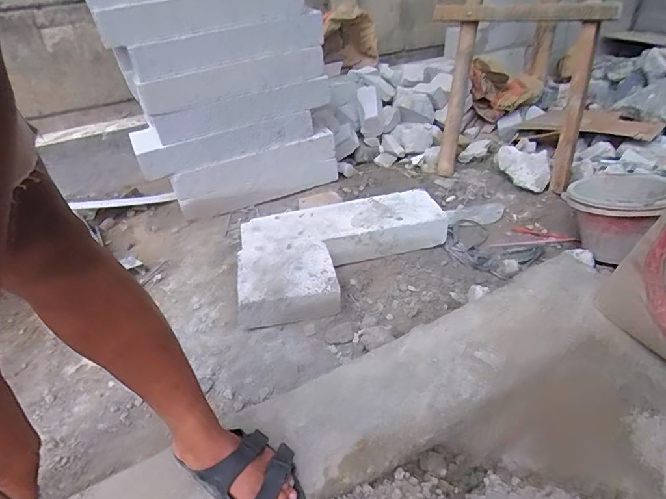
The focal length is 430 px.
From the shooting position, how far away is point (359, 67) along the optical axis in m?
1.849

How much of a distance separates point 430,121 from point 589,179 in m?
0.677

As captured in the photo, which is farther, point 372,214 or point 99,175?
point 99,175

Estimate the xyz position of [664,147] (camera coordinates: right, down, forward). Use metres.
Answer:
(1.010, -0.310, 1.322)

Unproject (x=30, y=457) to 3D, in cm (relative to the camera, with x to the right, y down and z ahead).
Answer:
(-22.0, 15.1, 31.5)

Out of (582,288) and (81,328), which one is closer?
(81,328)

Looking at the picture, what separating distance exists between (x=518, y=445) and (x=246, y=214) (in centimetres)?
111.5

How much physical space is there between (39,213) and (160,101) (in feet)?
2.907

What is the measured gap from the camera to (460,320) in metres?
0.937

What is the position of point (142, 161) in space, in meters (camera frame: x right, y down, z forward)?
(-0.592, -0.274, 1.349)

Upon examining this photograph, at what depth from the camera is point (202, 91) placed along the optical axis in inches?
51.43

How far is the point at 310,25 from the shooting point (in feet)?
4.182

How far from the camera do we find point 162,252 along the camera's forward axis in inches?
56.05

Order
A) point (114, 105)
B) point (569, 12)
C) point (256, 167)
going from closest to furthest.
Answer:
1. point (569, 12)
2. point (256, 167)
3. point (114, 105)

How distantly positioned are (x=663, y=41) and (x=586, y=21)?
656mm

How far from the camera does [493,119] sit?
5.730 feet

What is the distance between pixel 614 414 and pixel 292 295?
27.23 inches

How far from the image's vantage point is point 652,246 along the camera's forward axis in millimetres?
778

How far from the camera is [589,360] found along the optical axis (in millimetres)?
885

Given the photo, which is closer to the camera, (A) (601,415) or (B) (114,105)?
(A) (601,415)

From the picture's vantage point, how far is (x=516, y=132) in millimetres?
1717

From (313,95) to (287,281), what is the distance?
0.676 m

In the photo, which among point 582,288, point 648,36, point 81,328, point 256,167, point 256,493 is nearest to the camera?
point 81,328
